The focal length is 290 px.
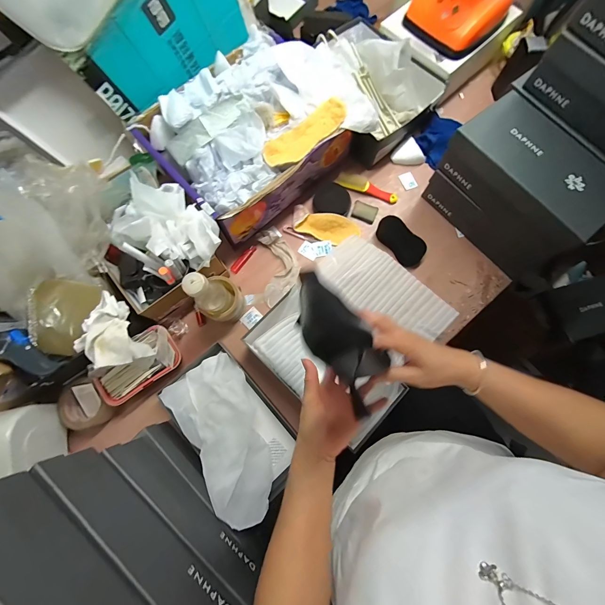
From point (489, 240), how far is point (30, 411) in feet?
3.267

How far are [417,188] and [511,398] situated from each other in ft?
1.901

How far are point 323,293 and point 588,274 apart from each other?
56.59 inches

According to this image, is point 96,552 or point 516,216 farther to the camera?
point 516,216

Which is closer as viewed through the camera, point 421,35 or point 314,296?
point 314,296

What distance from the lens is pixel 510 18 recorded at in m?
0.701

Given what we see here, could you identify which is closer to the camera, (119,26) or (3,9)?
(3,9)

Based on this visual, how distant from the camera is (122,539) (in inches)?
13.03

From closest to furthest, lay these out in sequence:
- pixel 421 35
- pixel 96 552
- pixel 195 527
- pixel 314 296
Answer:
pixel 314 296, pixel 96 552, pixel 195 527, pixel 421 35

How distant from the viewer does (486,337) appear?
4.204ft

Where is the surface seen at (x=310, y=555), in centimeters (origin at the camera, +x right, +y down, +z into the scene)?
(0.9, 29.0, 33.0)

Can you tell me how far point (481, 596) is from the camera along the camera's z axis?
0.192 meters

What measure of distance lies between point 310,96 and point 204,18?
9.85 inches

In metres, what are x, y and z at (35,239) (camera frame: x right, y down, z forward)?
(-0.443, -0.105, 0.480)

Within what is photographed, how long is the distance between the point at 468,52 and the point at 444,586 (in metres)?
0.983

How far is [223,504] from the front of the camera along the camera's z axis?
0.490m

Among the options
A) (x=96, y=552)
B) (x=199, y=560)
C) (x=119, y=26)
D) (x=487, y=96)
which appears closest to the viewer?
(x=96, y=552)

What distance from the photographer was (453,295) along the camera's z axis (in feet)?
2.213

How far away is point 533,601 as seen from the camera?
0.581 feet

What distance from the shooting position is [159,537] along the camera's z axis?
1.212ft

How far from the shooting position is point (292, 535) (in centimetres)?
33.8

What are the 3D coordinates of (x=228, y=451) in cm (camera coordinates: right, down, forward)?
(-13.3, 26.8, 51.9)

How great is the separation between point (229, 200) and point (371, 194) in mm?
359
